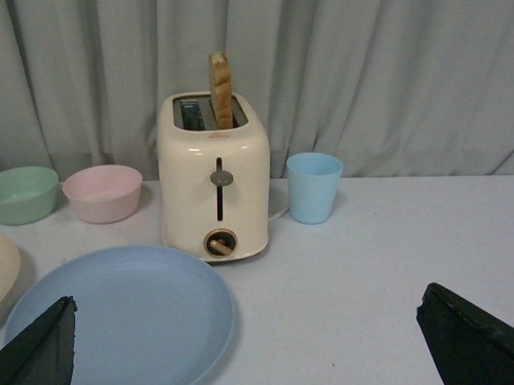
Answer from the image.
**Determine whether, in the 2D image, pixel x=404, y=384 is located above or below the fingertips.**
Below

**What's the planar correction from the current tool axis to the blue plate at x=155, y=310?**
Left by 5.4 centimeters / down by 25.8 centimeters

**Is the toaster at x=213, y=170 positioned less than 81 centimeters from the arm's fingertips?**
Yep

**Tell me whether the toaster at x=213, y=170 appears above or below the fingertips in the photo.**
Above

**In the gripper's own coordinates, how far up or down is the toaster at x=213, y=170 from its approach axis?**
Down by 12.6 centimeters

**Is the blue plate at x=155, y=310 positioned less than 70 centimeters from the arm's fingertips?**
Yep

